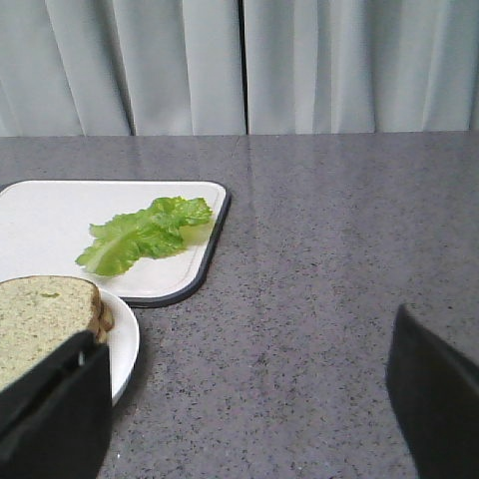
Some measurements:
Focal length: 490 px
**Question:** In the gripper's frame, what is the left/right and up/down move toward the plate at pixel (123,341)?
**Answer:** left by 9 centimetres; down by 15 centimetres

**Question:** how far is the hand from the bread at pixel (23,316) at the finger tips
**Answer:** 31 centimetres

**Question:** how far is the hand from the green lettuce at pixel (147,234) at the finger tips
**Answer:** 41 centimetres

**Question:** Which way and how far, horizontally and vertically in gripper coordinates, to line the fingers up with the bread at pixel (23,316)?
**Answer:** left by 17 centimetres; down by 13 centimetres

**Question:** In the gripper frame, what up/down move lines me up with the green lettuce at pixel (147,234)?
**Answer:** down by 11 centimetres

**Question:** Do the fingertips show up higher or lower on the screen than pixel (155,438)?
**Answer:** higher

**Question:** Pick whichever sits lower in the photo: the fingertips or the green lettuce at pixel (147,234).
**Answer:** the fingertips

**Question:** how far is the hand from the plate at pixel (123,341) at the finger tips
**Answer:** 29 centimetres

